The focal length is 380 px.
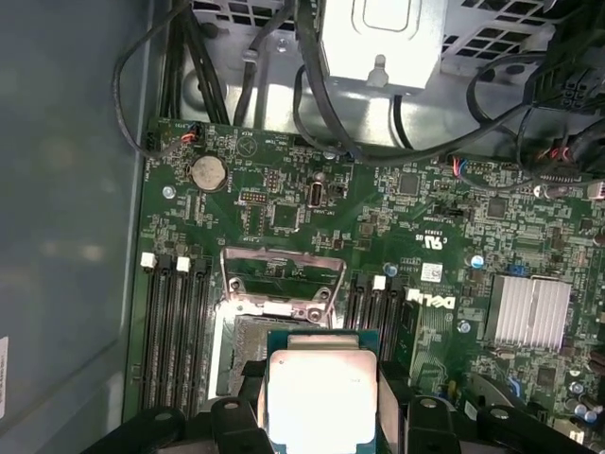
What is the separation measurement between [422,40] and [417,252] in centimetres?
13.1

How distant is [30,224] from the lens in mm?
137

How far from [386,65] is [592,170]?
0.597 feet

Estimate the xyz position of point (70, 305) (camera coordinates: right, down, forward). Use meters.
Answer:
(-0.107, 0.034, 0.171)

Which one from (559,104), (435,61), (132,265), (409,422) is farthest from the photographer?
(132,265)

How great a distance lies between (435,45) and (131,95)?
159 mm

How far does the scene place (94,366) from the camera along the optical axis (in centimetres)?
20.0

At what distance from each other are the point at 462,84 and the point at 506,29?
0.160ft

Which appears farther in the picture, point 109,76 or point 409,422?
point 109,76

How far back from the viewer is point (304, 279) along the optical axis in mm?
239

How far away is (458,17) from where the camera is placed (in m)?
0.193

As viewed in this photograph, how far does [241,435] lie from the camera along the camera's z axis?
8.9 cm

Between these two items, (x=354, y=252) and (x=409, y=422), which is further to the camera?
(x=354, y=252)

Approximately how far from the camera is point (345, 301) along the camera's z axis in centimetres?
24.1

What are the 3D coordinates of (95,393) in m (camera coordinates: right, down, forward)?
(-0.117, 0.092, 0.210)

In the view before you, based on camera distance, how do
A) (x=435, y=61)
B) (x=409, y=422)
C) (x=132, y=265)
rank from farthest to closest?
(x=132, y=265) > (x=435, y=61) > (x=409, y=422)

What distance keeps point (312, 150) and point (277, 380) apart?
0.142 meters

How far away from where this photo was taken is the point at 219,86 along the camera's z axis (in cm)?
24.4

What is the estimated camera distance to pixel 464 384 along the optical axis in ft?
0.809

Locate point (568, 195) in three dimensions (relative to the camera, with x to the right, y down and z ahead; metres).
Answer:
(0.173, -0.024, 0.241)

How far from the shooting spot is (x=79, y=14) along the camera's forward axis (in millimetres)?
150

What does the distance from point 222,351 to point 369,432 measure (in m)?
0.119

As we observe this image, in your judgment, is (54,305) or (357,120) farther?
(357,120)
